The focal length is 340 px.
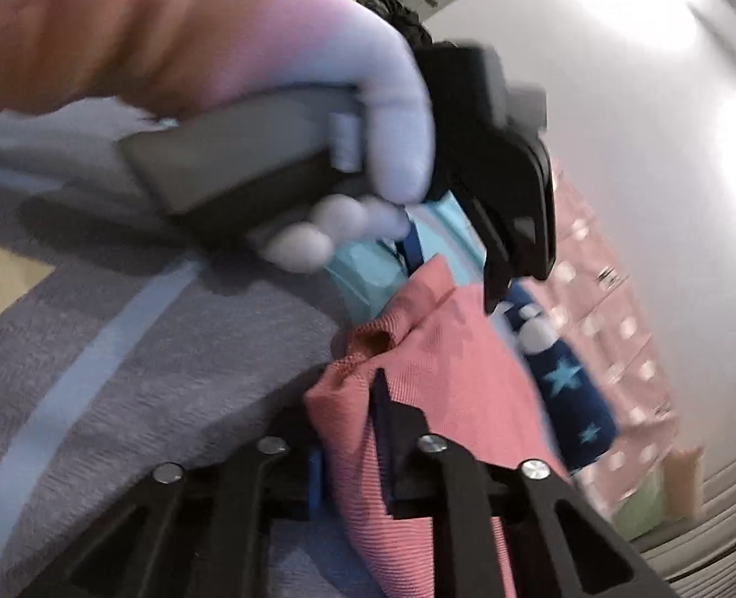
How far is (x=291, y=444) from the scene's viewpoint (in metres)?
0.082

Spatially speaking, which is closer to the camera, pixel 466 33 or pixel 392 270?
pixel 392 270

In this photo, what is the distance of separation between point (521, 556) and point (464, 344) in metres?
0.162

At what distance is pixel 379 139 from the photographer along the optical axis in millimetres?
100

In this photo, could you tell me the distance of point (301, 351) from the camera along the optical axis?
0.119 meters

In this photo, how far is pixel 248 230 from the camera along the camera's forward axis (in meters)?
0.090

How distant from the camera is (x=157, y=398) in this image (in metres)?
0.070

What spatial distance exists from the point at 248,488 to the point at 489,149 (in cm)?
14.1

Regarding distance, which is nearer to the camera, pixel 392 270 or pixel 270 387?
pixel 270 387

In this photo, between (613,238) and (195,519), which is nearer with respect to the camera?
(195,519)

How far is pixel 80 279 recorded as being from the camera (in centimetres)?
6.7

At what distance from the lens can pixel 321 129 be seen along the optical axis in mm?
91

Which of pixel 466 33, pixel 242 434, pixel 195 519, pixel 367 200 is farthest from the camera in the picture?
pixel 466 33

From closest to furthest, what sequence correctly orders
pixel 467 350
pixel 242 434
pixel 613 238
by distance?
pixel 242 434, pixel 467 350, pixel 613 238

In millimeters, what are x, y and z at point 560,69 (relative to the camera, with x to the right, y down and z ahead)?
(878, -1010, 1070)

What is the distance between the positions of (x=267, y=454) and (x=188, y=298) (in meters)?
0.053

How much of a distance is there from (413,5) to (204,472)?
3488 mm

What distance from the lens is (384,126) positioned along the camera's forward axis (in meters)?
0.098

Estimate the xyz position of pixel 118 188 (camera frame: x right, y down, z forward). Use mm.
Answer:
(-90, -40, 93)

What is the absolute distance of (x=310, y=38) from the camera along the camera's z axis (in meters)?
0.065

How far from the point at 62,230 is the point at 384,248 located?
0.193 metres

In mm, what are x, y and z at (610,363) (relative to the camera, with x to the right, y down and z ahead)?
(842, 224, 938)
